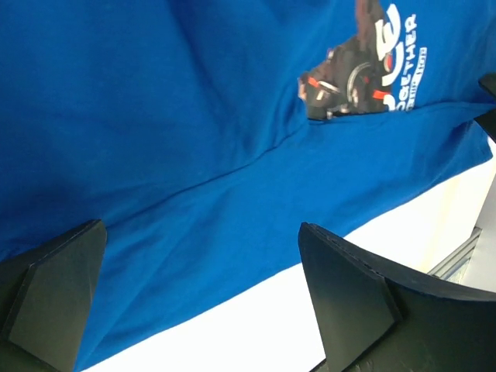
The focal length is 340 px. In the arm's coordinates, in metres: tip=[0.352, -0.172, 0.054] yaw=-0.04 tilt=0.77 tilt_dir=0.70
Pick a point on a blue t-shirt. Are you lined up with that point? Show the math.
Blue t-shirt: pixel (75, 111)
Spot straight below the gripper: (162, 202)
Gap right in the picture ~ -0.037 m
Gap up in the picture ~ 0.050 m
Picture right, in the arm's axes = (cos(yaw), sin(yaw)) = (cos(-0.04), sin(-0.04)) = (0.999, -0.040)
Picture up, in the arm's axes = (-sin(yaw), cos(yaw)) = (0.040, 0.999)
Move = gap right * picture right + gap up * picture up = -0.037 * (0.999, -0.040) + 0.050 * (0.040, 0.999) = (-0.035, 0.051) m
New position = tip + move = (0.352, -0.172) + (-0.035, 0.051) = (0.317, -0.121) m
Distance to move = sqrt((-0.035)**2 + 0.051**2) = 0.062 m
Lined up (within 0.02 m)? 0.062 >= 0.02, so no
